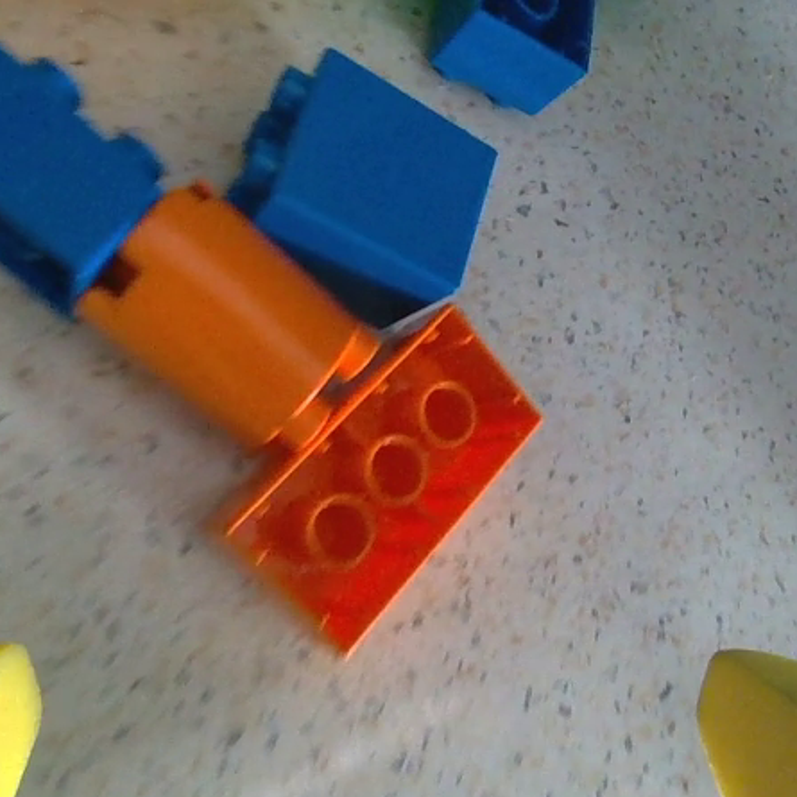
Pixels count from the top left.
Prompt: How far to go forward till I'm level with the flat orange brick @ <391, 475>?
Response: Estimated 4.8cm.

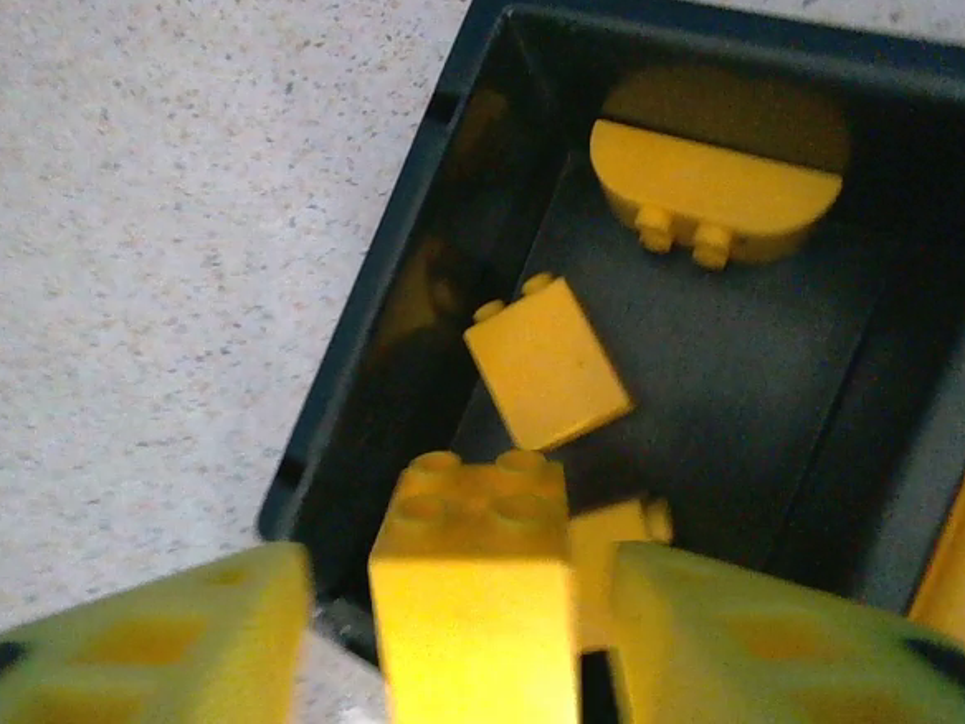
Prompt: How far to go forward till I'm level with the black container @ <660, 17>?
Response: Estimated 7.8cm.

